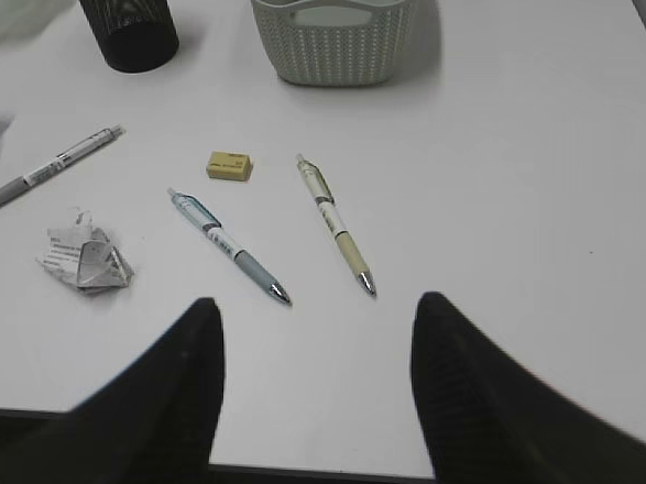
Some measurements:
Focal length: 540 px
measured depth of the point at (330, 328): 36.4 cm
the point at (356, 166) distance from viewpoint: 45.0 cm
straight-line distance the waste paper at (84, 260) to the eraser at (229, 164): 13.5 cm
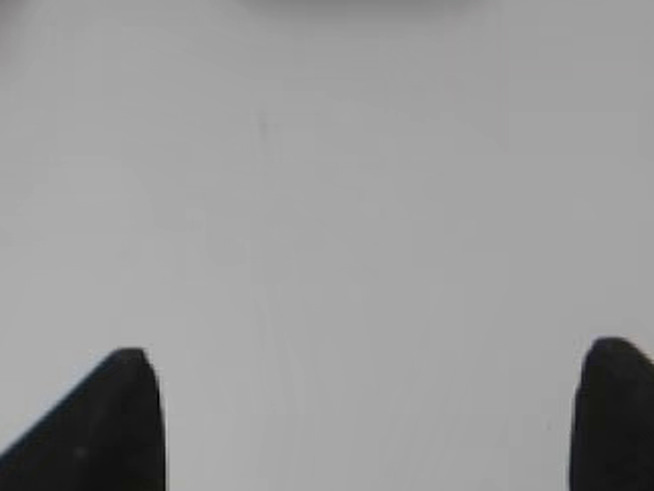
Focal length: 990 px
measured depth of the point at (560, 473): 34.4 cm
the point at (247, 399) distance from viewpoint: 36.8 cm
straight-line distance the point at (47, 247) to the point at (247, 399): 11.1 cm
